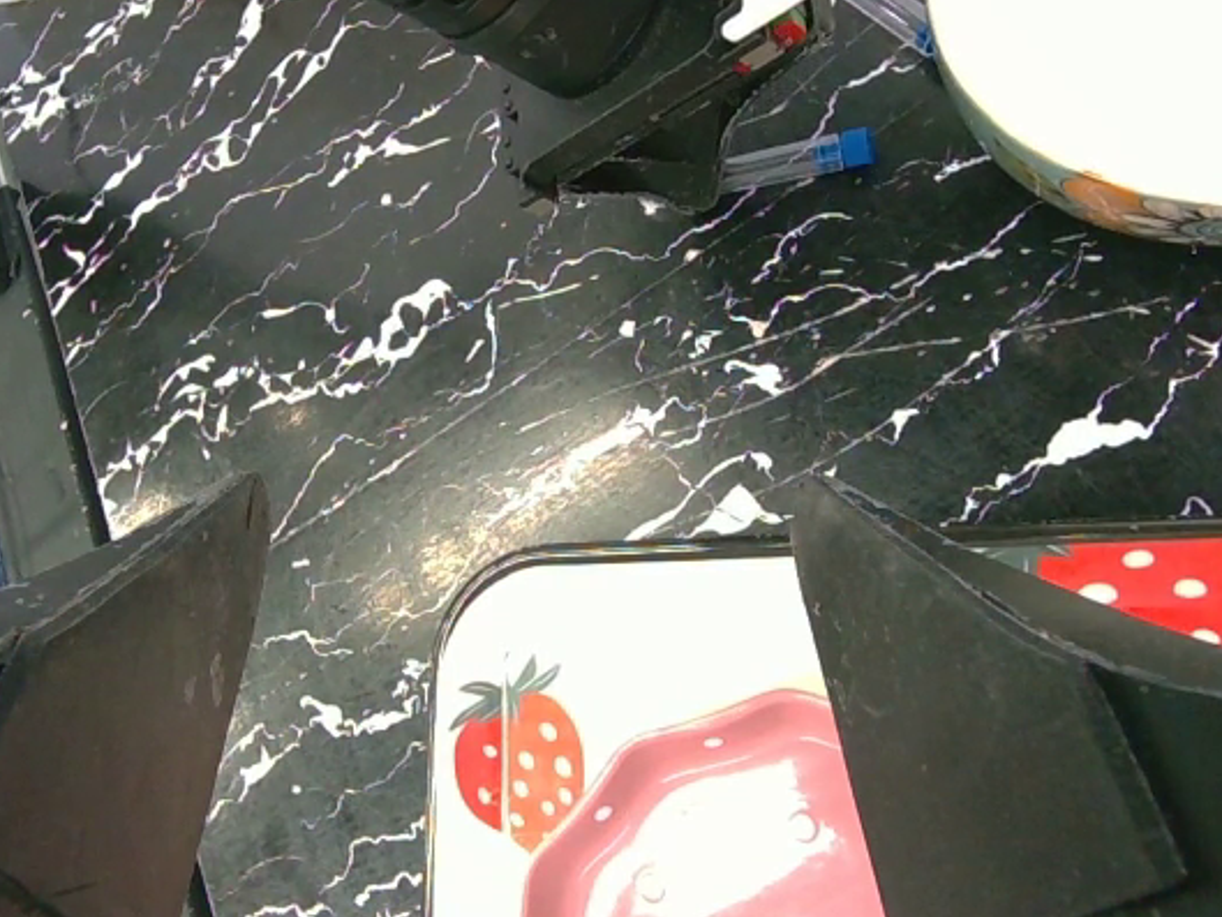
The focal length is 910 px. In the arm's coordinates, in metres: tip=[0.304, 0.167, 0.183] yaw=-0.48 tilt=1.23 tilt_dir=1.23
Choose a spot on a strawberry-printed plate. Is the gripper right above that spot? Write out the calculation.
Strawberry-printed plate: pixel (638, 754)
Where the gripper would land: (726, 588)
Error right in the picture: about -0.028 m
Error up in the picture: about -0.050 m
Picture right, in the arm's axes = (cos(yaw), sin(yaw)) = (cos(-0.48), sin(-0.48)) = (0.887, -0.462)
Picture up, in the arm's axes = (-sin(yaw), cos(yaw)) = (0.462, 0.887)
Move = error right * picture right + error up * picture up = -0.028 * (0.887, -0.462) + (-0.050) * (0.462, 0.887) = (-0.048, -0.031) m
New position = tip + move = (0.304, 0.167) + (-0.048, -0.031) = (0.256, 0.136) m
Length of the move = sqrt((-0.048)^2 + (-0.031)^2) = 0.057 m
Lined up (within 0.02 m)? 0.057 >= 0.02, so no
